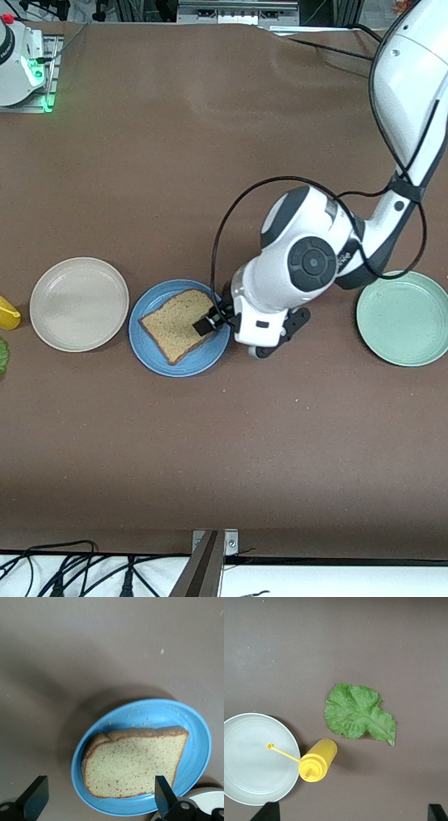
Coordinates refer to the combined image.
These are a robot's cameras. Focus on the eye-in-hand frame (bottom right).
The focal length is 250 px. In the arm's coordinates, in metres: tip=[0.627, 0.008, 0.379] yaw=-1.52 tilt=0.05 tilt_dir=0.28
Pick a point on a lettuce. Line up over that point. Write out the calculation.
Lettuce: at (358, 714)
Spot straight below the gripper: (367, 734)
Error right in the picture ≈ -0.020 m
Error up in the picture ≈ 0.043 m
Picture right, in the arm's axes = (cos(yaw), sin(yaw)) = (cos(-1.52), sin(-1.52)) = (0.051, -0.999)
Picture up, in the arm's axes = (-sin(yaw), cos(yaw)) = (0.999, 0.051)
Move = error right × picture right + error up × picture up = -0.020 × (0.051, -0.999) + 0.043 × (0.999, 0.051) = (0.042, 0.022) m
Goal = tip + move = (0.627, 0.008) + (0.042, 0.022) = (0.669, 0.030) m
Length of the move = √(0.042² + 0.022²) = 0.047 m
Lined up before the move (within 0.02 m)? 0.047 ≥ 0.02, so no
